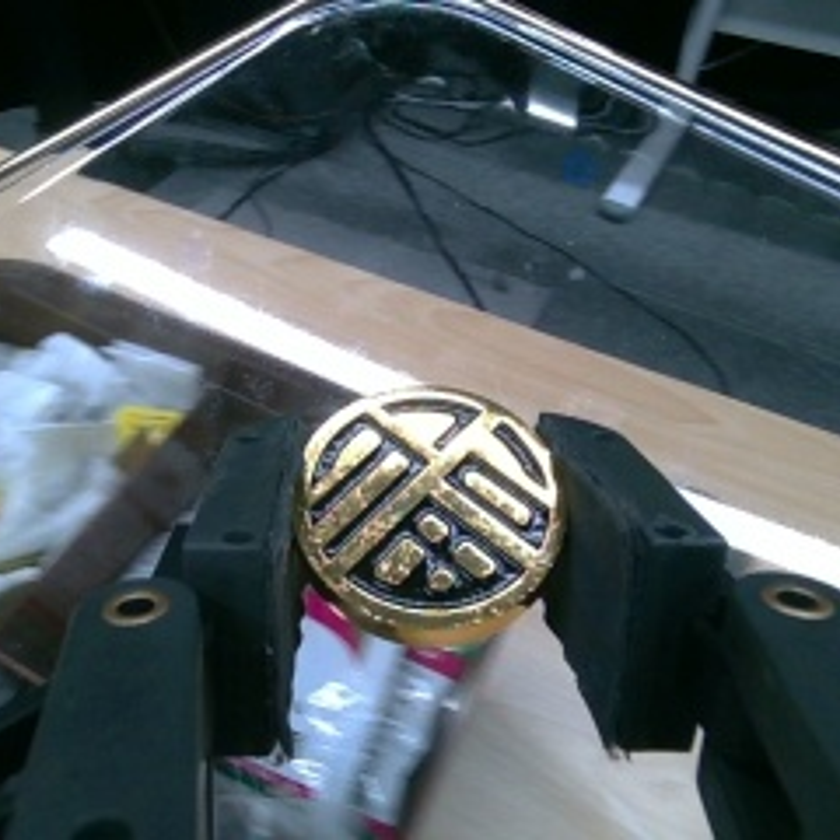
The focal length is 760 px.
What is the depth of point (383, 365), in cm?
35.8
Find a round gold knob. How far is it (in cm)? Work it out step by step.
Location: (428, 491)
Endpoints: (430, 390), (430, 645)
Size in the image = 645 − 390 = 255 px
Physical size ≈ 3.1 cm
Depth = focal length × physical size ÷ size in the image = 760 × 3.1 ÷ 255 = 9.2 cm
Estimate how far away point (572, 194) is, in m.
1.590
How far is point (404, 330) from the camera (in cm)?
37.4
